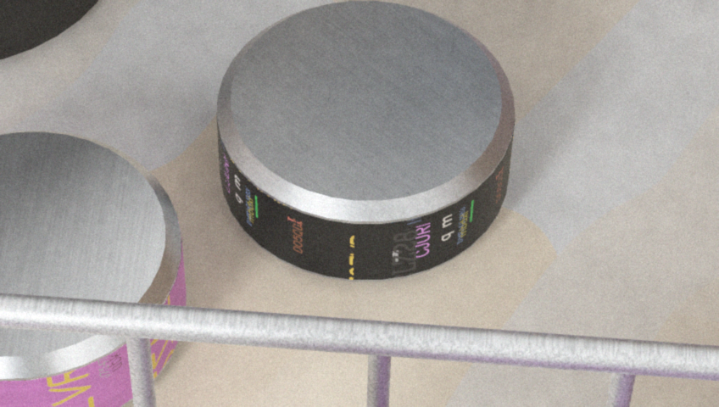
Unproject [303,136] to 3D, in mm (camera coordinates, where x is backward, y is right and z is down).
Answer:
(-590, -16, -19)

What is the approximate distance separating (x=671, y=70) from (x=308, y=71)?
12.2cm

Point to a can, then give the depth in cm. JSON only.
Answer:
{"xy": [365, 140], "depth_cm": 58.9}

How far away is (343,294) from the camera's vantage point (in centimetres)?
59.9

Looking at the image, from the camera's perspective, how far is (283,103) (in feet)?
1.960

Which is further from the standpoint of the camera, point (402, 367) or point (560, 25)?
point (560, 25)

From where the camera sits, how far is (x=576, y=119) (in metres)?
0.642

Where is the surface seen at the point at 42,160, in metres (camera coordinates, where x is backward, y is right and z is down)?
(-0.583, -0.087, -0.012)

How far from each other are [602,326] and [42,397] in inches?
6.19

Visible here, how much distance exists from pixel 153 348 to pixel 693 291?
0.508 ft

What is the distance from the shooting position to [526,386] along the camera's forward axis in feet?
1.901

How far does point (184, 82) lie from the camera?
0.650 metres

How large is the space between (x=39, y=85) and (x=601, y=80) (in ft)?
0.567

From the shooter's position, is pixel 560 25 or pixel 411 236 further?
pixel 560 25

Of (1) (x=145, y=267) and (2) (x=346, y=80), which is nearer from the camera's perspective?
(1) (x=145, y=267)

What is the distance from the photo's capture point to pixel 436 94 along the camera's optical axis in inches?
23.65

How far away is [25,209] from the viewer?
0.572m

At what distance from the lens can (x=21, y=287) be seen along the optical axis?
55.5 centimetres
